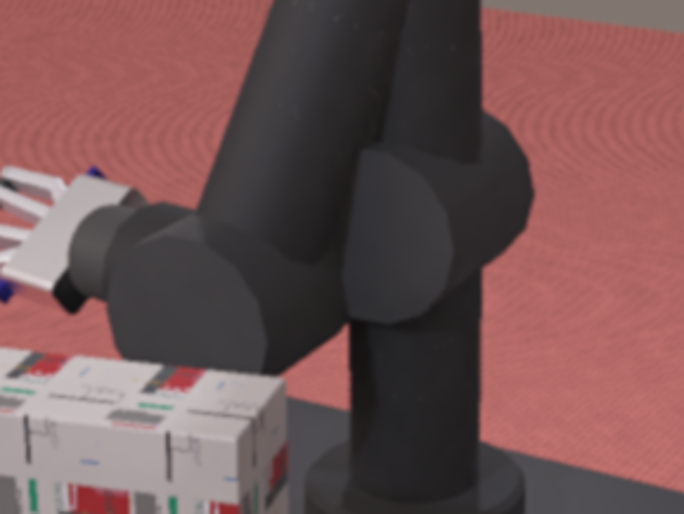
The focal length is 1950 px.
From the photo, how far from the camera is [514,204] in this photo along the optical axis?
1071 mm

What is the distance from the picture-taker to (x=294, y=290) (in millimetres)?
1006

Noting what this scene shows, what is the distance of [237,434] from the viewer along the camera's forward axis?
0.797 meters

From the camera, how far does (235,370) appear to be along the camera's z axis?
997 mm

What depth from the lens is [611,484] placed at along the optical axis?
118.9cm

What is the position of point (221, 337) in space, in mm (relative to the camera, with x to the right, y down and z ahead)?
(-61, 41, 995)

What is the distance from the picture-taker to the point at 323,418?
1.284 m

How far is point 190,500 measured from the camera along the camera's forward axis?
0.808 metres

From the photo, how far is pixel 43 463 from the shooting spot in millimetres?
823

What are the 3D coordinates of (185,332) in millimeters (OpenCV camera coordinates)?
(-80, 39, 1005)

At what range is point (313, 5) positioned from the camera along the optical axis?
987 millimetres

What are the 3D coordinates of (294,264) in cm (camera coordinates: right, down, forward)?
(-2.4, 0.4, 101.2)
